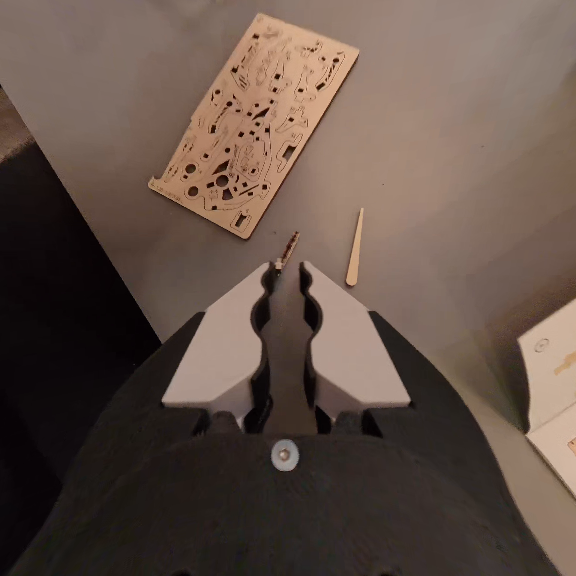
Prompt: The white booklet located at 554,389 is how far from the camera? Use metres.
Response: 0.116m.

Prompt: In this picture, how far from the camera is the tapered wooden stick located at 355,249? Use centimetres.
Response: 15.9cm.

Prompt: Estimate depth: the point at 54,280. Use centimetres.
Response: 18.3cm.

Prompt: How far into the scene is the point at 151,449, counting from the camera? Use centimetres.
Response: 5.3cm.

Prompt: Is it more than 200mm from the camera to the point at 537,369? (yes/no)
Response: No.

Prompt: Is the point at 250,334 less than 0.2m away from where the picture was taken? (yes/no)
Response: Yes.

